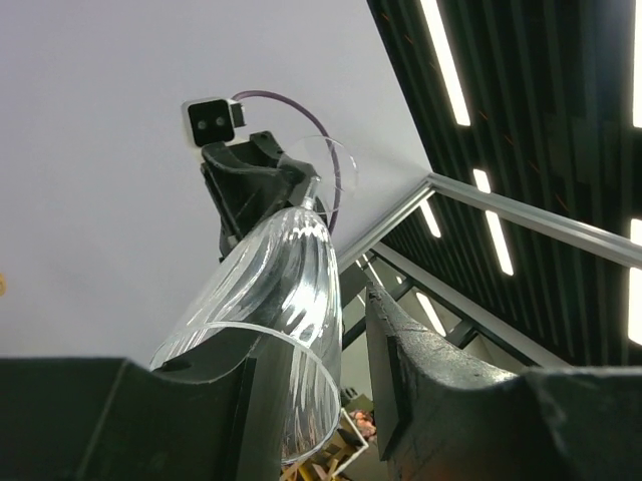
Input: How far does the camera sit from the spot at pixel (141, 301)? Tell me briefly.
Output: In this image, the depth of the spot at pixel (141, 301) is roughly 0.748 metres.
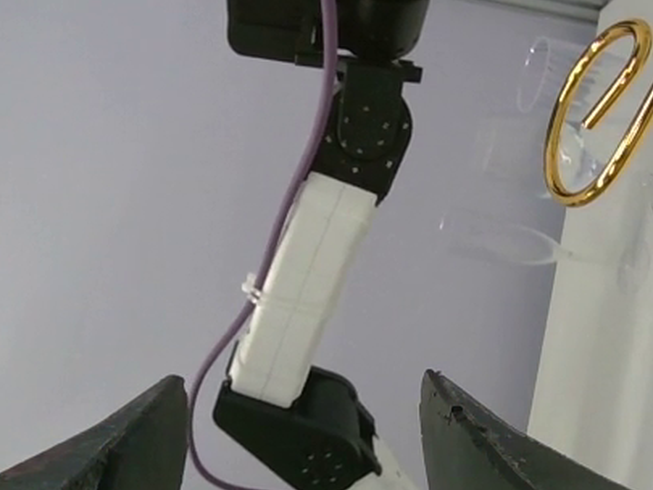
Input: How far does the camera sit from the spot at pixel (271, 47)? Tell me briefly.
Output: In this image, the depth of the spot at pixel (271, 47) is roughly 0.396 metres.
